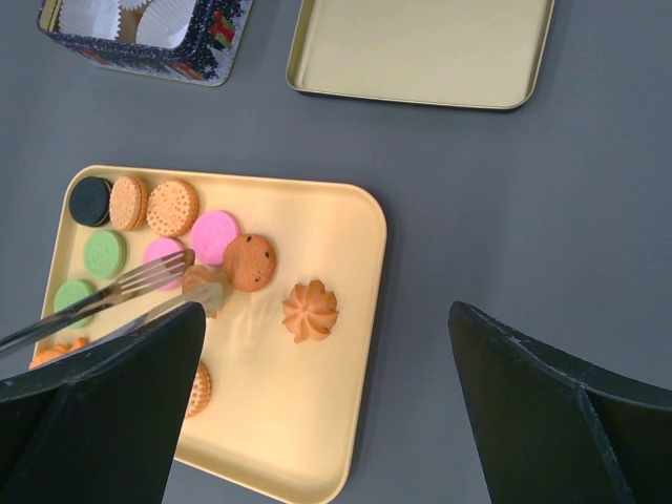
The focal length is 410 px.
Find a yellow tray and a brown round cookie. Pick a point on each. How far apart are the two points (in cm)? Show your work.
Yellow tray: at (274, 433), depth ≈ 29.6 cm
Brown round cookie: at (250, 259), depth ≈ 30.5 cm
Gap across the image ≈ 12.7 cm
Depth gap = 30.5 - 29.6 = 0.9 cm
Distance = sqrt(gap across the image^2 + depth gap^2) = sqrt(12.7^2 + 0.9^2) = 12.7 cm
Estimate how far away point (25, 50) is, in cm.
44.3
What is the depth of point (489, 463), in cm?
11.2
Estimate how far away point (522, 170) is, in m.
0.260
